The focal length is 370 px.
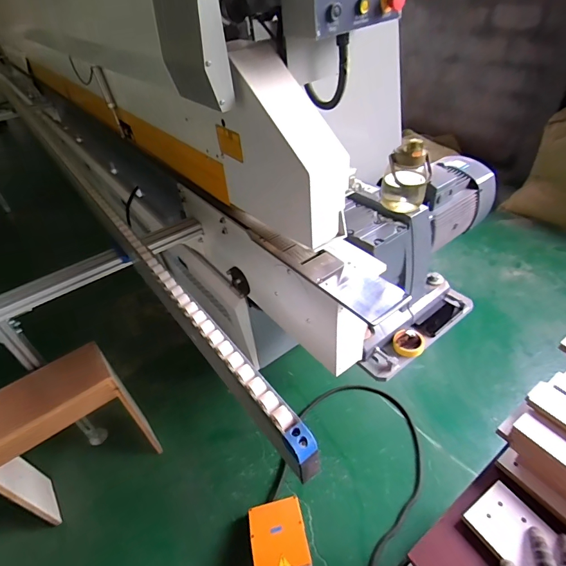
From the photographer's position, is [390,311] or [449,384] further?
[449,384]

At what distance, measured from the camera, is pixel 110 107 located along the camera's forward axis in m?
1.54

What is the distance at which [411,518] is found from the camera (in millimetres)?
1329

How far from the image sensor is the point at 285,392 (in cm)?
174.7

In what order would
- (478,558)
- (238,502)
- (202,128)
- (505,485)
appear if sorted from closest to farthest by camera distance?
(478,558), (505,485), (202,128), (238,502)

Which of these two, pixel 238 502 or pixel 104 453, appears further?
pixel 104 453

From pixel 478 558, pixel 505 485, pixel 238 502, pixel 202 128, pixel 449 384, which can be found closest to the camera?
pixel 478 558

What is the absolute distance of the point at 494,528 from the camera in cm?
61.6

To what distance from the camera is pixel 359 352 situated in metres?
1.06

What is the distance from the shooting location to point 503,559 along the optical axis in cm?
58.4

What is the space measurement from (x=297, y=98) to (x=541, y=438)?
2.610 feet

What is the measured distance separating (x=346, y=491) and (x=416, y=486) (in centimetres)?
27.5

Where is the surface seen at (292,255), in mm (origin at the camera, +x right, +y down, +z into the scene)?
(26, -70, 952)

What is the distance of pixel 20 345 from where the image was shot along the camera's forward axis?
1.16 meters

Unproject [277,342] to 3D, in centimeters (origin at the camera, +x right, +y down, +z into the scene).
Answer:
(-2.2, 23.7, 147.4)

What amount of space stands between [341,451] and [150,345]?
94.7cm

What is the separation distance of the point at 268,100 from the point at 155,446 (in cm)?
135.4

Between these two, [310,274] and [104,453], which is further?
[104,453]

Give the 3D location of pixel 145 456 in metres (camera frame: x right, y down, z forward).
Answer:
(-0.586, 0.740, 1.577)

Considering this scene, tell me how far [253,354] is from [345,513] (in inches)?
26.35

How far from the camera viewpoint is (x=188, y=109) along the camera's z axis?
40.94 inches

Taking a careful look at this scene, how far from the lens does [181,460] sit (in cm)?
153.5

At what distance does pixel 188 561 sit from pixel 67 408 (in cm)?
63.7
